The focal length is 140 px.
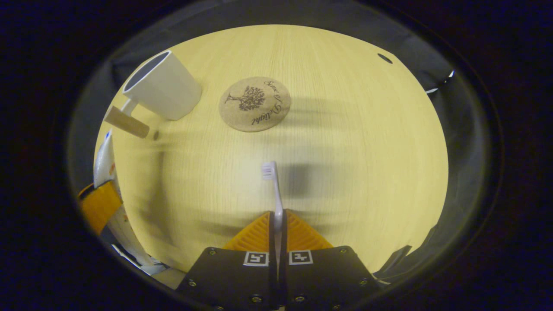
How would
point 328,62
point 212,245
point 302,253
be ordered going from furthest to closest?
point 328,62 > point 212,245 > point 302,253

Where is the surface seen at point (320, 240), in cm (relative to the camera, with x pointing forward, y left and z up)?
(8.8, -3.4, -7.2)

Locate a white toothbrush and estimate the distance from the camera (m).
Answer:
(279, 214), 0.138 m

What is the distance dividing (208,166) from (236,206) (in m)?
0.06

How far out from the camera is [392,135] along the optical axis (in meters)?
0.16

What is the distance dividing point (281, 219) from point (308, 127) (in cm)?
12.2

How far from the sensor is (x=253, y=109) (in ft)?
0.51

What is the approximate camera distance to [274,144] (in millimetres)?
155

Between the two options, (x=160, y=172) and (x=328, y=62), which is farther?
(x=328, y=62)

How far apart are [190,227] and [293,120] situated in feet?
0.68

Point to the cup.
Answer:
(163, 86)

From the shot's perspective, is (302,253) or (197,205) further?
(197,205)

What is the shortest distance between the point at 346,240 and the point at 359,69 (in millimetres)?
323

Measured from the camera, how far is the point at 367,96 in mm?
167

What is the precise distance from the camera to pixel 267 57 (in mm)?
180

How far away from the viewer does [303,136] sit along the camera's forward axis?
0.16 m

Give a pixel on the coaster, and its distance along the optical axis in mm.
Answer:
(255, 104), 157 mm

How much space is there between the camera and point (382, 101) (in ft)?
0.54

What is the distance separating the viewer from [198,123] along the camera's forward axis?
0.522 ft

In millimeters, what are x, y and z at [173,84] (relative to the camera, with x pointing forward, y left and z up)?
(104, 119, 96)

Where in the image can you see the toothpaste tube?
[103,160]
